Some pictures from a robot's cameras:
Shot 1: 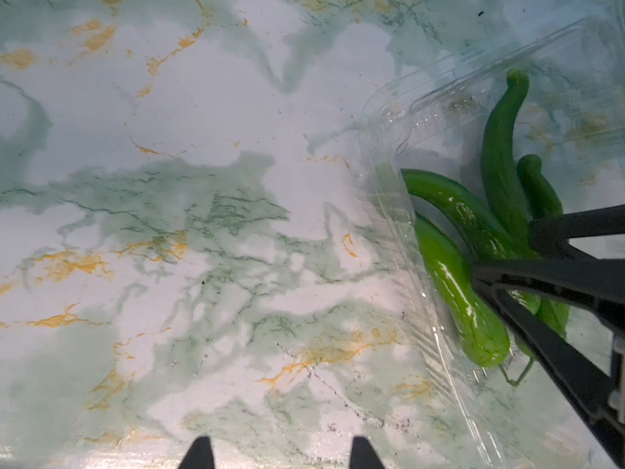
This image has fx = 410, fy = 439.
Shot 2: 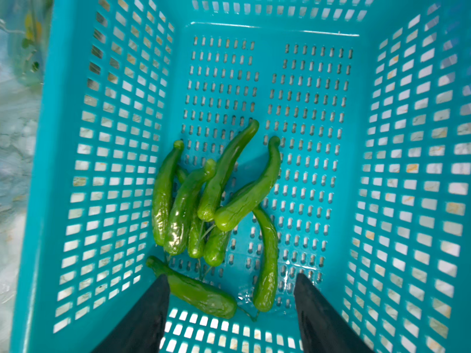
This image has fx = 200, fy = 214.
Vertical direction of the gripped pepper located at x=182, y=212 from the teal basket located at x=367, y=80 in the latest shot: down
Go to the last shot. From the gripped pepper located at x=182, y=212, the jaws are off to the right as seen in the photo.
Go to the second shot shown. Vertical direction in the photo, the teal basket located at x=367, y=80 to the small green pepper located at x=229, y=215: down.
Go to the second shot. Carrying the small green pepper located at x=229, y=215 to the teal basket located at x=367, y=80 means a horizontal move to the right in the frame.
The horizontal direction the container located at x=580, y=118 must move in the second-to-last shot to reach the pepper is left.
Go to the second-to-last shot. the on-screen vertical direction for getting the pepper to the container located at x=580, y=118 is up
